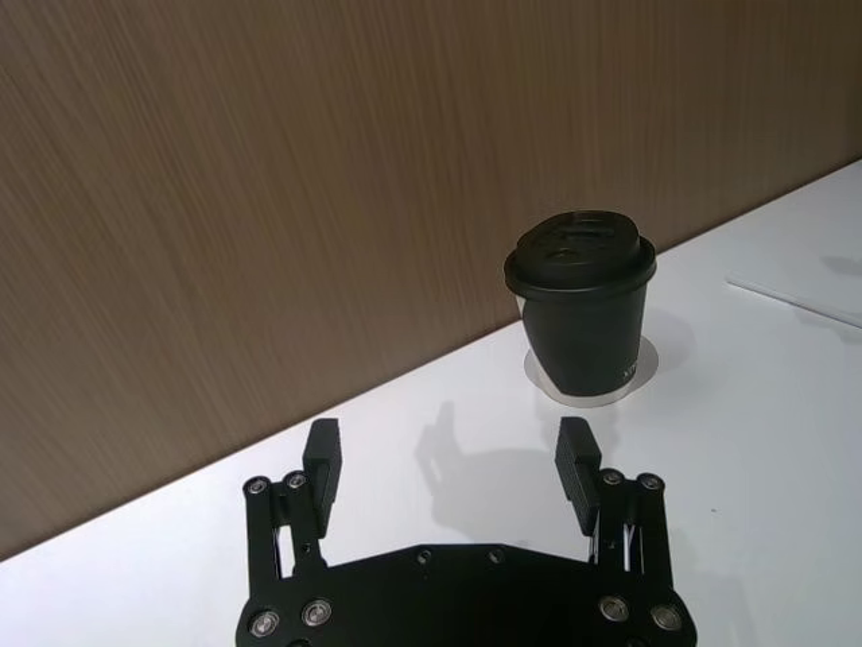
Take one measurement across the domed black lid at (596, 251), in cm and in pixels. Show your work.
True size ≈ 8.3 cm
Endpoints: (508, 258), (653, 248)
Apparent size = √((653 − 508)² + (258 − 248)²) = 145 px
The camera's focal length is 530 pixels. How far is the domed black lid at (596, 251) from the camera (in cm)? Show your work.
Distance = focal length × true size ÷ apparent size = 530 × 8.3 ÷ 145 = 30.3 cm
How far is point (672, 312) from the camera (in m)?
0.421
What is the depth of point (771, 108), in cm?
51.0
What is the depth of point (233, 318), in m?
0.352
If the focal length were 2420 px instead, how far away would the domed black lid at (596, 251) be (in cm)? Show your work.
Distance = focal length × true size ÷ apparent size = 2420 × 8.3 ÷ 145 = 138.5 cm
